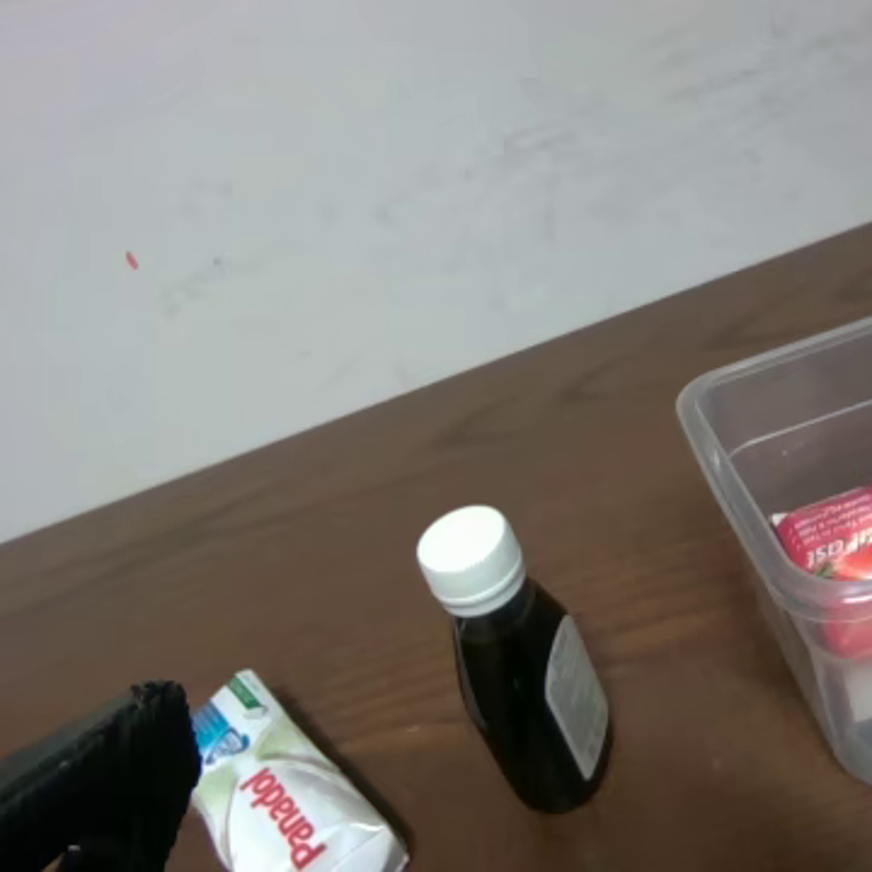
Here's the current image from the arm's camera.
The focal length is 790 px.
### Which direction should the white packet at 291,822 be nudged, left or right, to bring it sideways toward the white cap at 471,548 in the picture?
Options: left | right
right

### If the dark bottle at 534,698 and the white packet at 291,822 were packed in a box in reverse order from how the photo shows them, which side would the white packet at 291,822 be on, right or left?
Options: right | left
right

